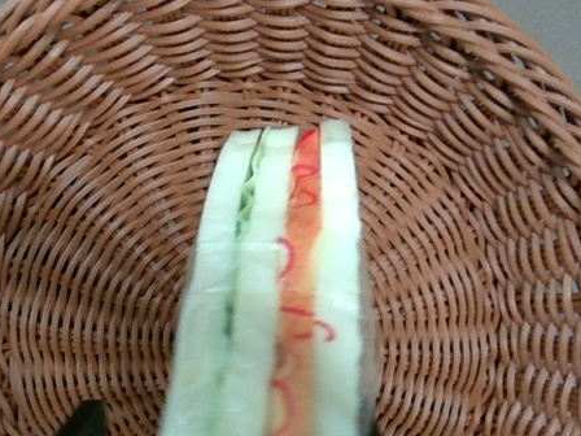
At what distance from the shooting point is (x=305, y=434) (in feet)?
0.377

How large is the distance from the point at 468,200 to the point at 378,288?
5.2 cm

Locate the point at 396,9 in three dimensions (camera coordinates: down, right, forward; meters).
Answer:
(-0.069, 0.035, 0.175)

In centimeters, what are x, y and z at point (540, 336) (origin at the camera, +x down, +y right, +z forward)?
(4.8, 10.0, 20.3)

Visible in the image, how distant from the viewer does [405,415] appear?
0.714ft

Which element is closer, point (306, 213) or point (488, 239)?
point (306, 213)

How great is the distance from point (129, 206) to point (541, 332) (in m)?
0.176

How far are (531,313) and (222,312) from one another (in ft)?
0.453

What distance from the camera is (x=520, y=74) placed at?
17.1cm

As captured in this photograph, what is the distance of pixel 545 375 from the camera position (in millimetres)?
201

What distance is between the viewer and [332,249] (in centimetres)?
14.3

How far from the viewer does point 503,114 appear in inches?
7.13

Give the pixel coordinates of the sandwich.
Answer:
(262, 367)

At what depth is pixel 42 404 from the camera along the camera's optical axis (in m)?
0.209

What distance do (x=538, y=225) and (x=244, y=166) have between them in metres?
0.114

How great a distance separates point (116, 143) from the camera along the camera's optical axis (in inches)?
8.11

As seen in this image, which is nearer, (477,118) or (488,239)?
(477,118)

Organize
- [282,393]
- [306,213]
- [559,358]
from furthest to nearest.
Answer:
[559,358] > [306,213] > [282,393]
